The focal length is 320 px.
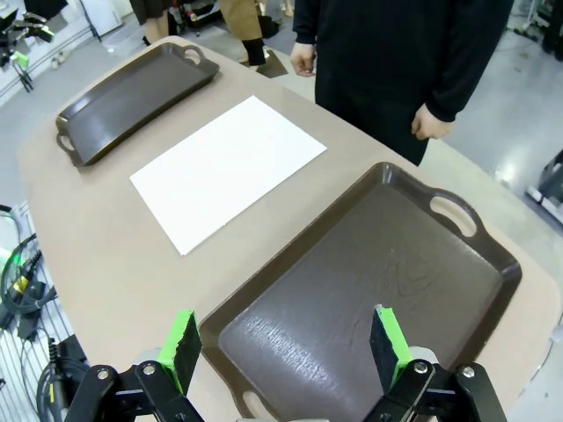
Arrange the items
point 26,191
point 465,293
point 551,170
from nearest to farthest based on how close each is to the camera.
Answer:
point 465,293 → point 26,191 → point 551,170

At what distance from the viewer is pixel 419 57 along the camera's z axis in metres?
0.544

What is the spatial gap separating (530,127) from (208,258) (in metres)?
2.413

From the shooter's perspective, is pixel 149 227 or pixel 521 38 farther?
pixel 521 38

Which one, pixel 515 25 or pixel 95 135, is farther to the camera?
pixel 515 25

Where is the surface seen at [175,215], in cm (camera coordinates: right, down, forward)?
(-17.4, -0.8, 49.4)

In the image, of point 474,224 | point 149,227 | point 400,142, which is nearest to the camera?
point 474,224

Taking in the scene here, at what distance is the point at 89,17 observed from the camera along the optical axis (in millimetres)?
2834

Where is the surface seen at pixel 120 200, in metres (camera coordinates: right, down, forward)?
(-0.295, -0.038, 0.526)

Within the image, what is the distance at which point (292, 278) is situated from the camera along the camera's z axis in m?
0.420

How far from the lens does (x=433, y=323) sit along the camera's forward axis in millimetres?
366

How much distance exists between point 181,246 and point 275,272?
155 millimetres

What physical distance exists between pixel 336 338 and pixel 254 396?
0.125m

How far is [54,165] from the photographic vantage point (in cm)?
60.3

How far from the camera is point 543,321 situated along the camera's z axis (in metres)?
0.343

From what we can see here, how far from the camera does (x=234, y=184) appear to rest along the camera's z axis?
51.3 cm

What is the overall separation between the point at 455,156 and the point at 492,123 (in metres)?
0.526

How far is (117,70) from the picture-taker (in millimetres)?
719

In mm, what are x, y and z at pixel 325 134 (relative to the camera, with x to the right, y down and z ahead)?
(75, -154, 551)

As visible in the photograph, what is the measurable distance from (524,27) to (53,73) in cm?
572.3

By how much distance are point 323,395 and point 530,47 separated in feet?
12.717

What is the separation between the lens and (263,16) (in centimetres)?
232.8

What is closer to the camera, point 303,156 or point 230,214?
point 230,214
